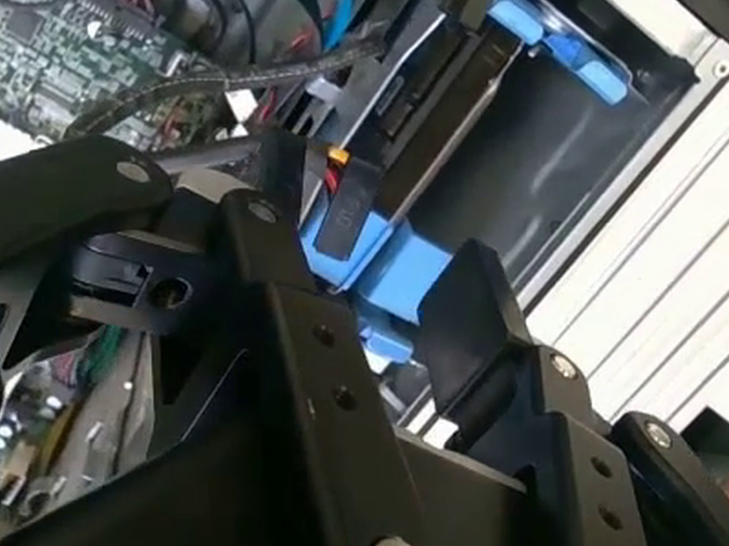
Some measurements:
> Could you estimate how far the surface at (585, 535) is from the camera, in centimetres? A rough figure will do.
8
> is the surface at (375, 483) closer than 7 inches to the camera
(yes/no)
yes
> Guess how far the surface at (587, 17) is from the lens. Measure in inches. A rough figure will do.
8
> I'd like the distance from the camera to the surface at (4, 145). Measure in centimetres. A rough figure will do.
32
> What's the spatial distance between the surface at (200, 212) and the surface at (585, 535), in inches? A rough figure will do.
3
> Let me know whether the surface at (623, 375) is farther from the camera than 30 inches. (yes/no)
no
